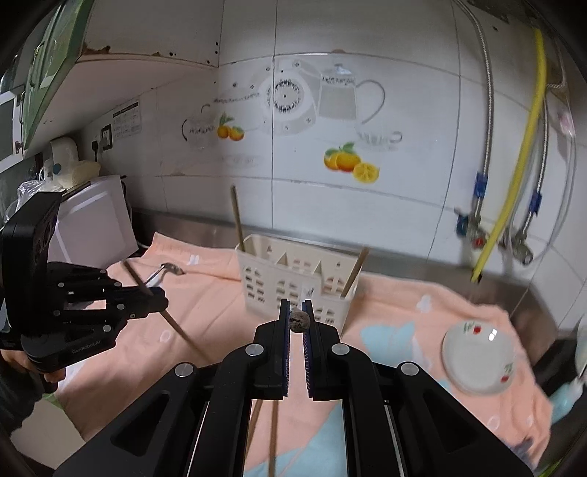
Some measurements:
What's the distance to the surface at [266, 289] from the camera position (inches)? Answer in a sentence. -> From the lens, the surface at [266, 289] is about 14.2 inches away.
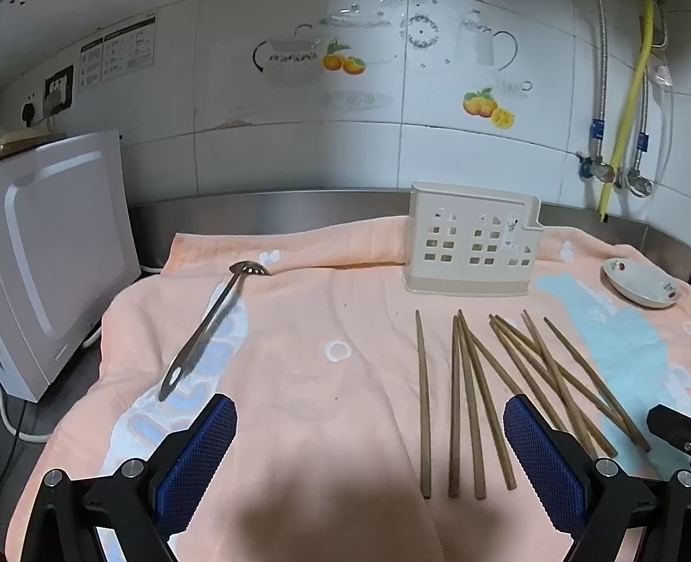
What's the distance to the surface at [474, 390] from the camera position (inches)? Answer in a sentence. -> From the lens, the surface at [474, 390] is about 10.8 inches away.
